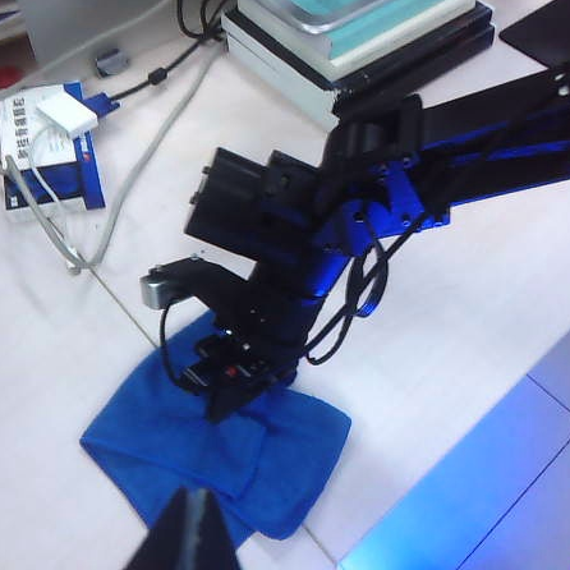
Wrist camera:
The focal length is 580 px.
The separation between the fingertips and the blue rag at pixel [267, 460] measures 0.392 meters.
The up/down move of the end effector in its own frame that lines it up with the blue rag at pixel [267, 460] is 0.285 meters down.
